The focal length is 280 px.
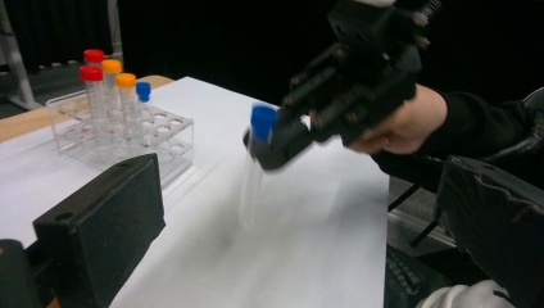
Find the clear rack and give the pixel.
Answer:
(122,137)

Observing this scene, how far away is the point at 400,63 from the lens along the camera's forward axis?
192 mm

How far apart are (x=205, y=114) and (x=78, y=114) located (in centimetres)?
23.4

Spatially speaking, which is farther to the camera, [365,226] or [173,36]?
[173,36]

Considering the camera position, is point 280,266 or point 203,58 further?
point 203,58

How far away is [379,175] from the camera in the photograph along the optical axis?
46.5 centimetres

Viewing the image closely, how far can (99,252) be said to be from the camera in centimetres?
6.0

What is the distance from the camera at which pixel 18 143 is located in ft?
1.212

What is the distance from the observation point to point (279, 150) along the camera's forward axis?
0.189 meters

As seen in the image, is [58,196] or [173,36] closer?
[58,196]

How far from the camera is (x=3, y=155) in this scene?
0.345 meters

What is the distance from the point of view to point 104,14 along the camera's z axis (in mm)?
2235

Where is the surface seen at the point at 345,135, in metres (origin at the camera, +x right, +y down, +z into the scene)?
(0.051, -0.013, 0.192)

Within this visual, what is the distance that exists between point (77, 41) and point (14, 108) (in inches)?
33.83

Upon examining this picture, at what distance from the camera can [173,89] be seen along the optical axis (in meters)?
0.608

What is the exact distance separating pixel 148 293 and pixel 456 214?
248 millimetres

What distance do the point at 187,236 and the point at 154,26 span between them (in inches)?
50.93

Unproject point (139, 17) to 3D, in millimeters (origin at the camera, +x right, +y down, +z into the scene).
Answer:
(-627, -647, 1305)
